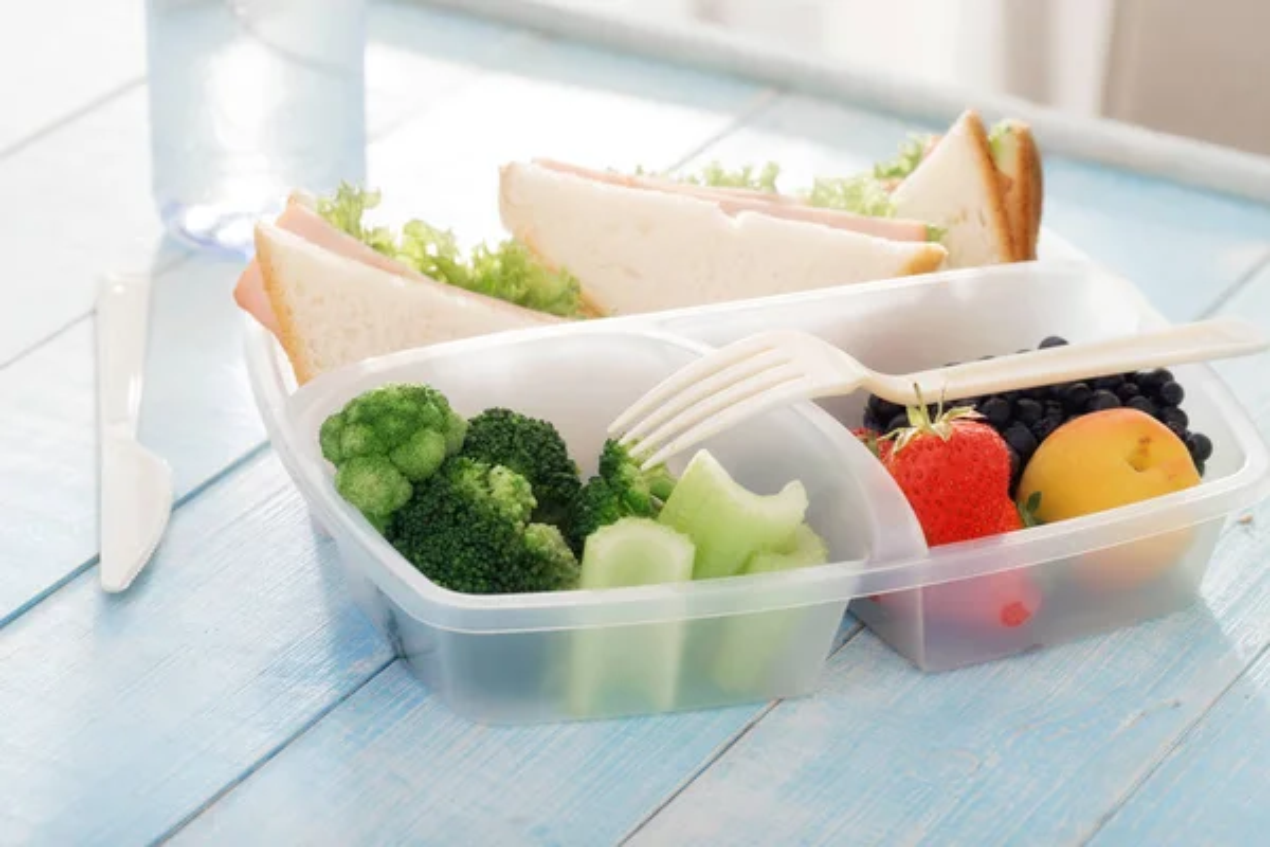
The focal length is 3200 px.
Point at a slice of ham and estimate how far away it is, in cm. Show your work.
Position in the image: (758, 202)
Edges: (534, 159), (923, 236)
Apparent size = √((923 − 534)² + (236 − 159)²) = 397 px
Actual size ≈ 12.0 cm
Distance from the camera = focal length × actual size / apparent size = 3200 × 12.0 / 397 = 96.7 cm
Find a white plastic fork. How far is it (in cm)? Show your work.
Position in the image: (839, 375)
Edges: (610, 426), (1264, 337)
Apparent size = √((1264 − 610)² + (426 − 337)²) = 660 px
Actual size ≈ 17.3 cm
Distance from the camera = focal length × actual size / apparent size = 3200 × 17.3 / 660 = 83.9 cm
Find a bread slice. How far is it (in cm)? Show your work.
Position in the image: (686, 244)
Edges: (500, 214), (932, 269)
Apparent size = √((932 − 500)² + (269 − 214)²) = 435 px
Actual size ≈ 13.0 cm
Distance from the camera = focal length × actual size / apparent size = 3200 × 13.0 / 435 = 95.6 cm
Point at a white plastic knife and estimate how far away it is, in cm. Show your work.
Position in the image: (119, 437)
Edges: (119, 276), (128, 585)
Apparent size = √((128 − 119)² + (585 − 276)²) = 309 px
Actual size ≈ 8.7 cm
Distance from the camera = focal length × actual size / apparent size = 3200 × 8.7 / 309 = 90.1 cm
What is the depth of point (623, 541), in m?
0.796
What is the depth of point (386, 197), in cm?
105.3
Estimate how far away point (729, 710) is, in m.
0.817
